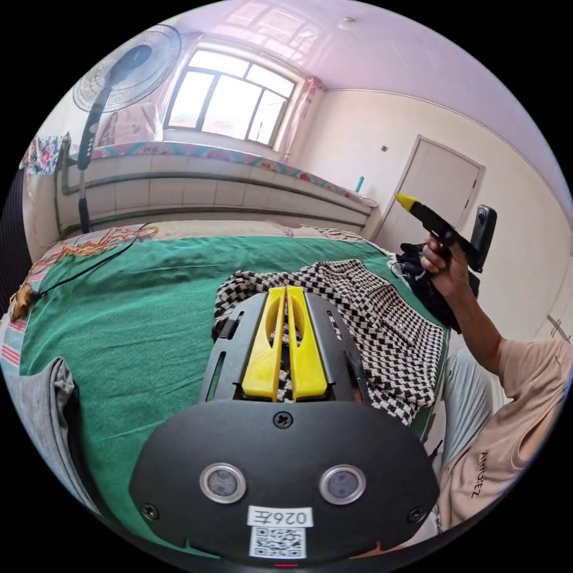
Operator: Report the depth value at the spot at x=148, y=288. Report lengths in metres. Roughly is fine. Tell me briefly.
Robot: Maybe 0.36m.
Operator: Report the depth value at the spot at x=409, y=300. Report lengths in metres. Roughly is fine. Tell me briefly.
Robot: Maybe 0.78m.
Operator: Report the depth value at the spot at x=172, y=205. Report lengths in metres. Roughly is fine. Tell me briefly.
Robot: Maybe 1.01m.
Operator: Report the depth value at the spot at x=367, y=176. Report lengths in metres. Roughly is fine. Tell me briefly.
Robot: Maybe 2.59m.
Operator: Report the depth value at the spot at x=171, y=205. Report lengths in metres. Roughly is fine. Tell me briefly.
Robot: Maybe 1.00m.
